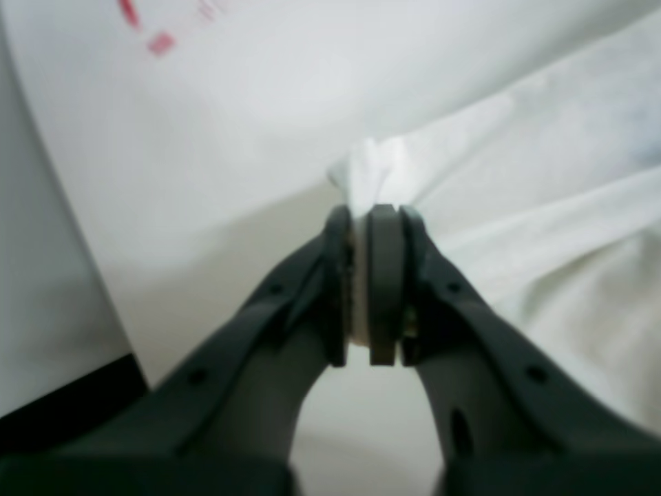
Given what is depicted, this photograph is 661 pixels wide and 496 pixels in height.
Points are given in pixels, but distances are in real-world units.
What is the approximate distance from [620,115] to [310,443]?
11.29 inches

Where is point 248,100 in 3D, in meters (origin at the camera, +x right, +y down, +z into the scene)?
(-0.053, -0.097, 0.253)

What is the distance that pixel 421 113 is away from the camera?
20.4 cm

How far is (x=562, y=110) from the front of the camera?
6.65 inches

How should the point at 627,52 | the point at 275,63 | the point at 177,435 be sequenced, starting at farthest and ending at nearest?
the point at 275,63, the point at 627,52, the point at 177,435

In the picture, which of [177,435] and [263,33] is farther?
[263,33]

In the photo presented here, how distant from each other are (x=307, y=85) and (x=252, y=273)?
131 mm

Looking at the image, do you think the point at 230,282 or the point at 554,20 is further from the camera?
the point at 230,282

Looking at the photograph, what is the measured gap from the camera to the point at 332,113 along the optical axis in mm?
229

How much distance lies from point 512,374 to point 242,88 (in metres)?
0.247

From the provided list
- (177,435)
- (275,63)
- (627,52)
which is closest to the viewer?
(177,435)

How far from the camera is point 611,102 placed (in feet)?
0.530

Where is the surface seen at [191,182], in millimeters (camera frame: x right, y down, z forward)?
(-100, -47, 286)

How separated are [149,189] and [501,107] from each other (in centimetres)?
26.0

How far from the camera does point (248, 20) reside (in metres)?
0.245

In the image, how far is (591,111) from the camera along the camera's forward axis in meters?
0.164

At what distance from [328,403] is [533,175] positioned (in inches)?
8.04

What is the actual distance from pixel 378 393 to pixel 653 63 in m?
0.236

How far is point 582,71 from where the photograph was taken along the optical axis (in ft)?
0.541

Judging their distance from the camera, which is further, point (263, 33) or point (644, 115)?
point (263, 33)

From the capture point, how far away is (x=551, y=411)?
2.03 inches

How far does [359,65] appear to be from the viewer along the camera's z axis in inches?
8.54

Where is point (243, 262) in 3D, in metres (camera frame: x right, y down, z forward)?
(-0.061, 0.011, 0.276)
